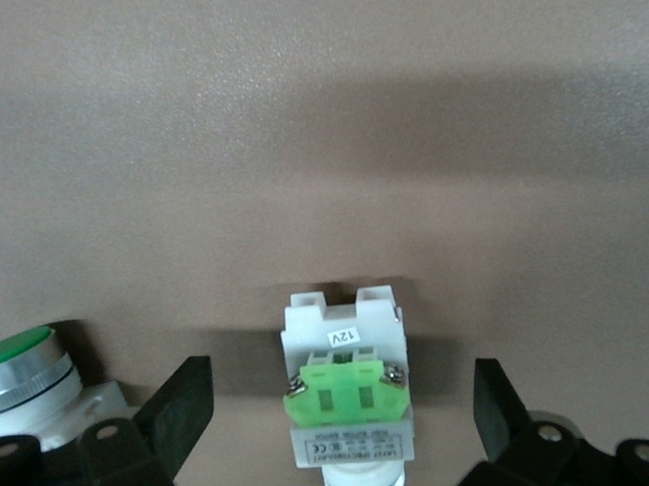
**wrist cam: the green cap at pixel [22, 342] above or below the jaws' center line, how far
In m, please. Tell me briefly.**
A correction of 0.022 metres up.

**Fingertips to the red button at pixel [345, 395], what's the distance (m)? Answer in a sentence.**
It's 0.035 metres.

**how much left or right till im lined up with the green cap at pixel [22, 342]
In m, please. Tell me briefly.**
Best guess: 0.104 metres to the left.

